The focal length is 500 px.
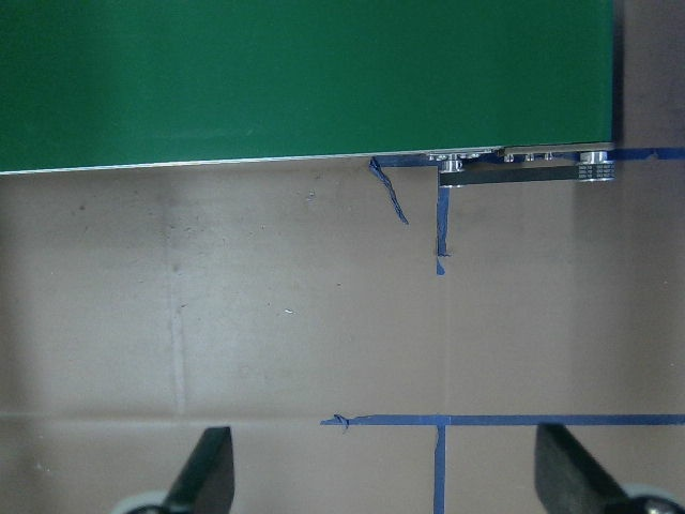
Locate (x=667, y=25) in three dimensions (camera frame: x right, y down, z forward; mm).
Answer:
(269, -193, 411)

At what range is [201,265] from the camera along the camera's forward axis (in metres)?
0.46

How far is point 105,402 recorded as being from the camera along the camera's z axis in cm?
48.2

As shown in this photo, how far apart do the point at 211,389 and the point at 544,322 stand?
31.5 centimetres

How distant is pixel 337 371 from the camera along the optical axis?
465 millimetres

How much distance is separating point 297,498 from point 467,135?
1.214ft

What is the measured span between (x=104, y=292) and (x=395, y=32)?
34.5 centimetres

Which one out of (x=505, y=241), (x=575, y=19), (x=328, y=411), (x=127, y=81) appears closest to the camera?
(x=575, y=19)

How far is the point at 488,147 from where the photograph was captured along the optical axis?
363 millimetres

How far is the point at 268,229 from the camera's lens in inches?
17.80

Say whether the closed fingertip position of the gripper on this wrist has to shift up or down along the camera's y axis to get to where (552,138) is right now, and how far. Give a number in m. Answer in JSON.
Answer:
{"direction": "up", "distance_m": 0.143}

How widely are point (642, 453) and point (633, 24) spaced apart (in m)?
0.38

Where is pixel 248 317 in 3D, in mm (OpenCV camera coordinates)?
(-89, 56, 463)

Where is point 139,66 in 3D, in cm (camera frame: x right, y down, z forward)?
(-15.4, -14.3, 37.3)

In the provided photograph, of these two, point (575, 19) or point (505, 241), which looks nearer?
point (575, 19)

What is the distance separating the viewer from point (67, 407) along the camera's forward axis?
0.48m

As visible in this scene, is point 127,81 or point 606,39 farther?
point 127,81

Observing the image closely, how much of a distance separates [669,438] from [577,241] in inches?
8.04

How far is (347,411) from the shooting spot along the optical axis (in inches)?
18.47

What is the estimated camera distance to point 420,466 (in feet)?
1.55

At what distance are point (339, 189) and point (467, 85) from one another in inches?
5.54

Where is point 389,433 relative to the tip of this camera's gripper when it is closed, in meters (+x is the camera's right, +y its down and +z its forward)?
(0.030, 0.108, 0.309)

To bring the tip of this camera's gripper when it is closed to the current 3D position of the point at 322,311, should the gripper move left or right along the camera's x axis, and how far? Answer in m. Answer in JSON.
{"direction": "left", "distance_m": 0.032}

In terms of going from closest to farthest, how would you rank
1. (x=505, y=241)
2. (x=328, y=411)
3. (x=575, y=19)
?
(x=575, y=19) → (x=505, y=241) → (x=328, y=411)

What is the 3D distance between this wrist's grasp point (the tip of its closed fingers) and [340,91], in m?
0.27

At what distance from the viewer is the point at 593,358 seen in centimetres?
45.0

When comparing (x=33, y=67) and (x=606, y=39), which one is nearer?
(x=606, y=39)
